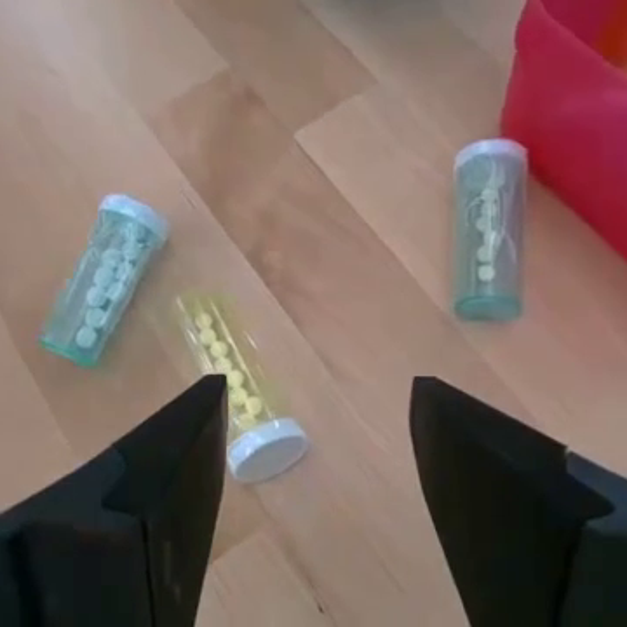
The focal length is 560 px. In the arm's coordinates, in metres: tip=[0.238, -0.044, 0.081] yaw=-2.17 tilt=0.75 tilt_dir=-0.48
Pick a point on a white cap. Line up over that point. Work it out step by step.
White cap: at (265, 451)
Going straight down, the gripper lands at: (328, 463)
Error right in the image ≈ -0.020 m
Error up in the image ≈ 0.002 m
Image right, in the arm's axes = (cos(yaw), sin(yaw)) = (cos(-2.17), sin(-2.17)) = (-0.564, -0.826)
Image up, in the arm's axes = (-sin(yaw), cos(yaw)) = (0.826, -0.564)
Move = error right × image right + error up × image up = -0.020 × (-0.564, -0.826) + 0.002 × (0.826, -0.564) = (0.013, 0.015) m
Goal = tip + move = (0.238, -0.044) + (0.013, 0.015) = (0.251, -0.029) m
Length of the move = √(0.013² + 0.015²) = 0.01985 m
Lined up to begin with (within 0.02 m)? 0.01985 < 0.02, so yes
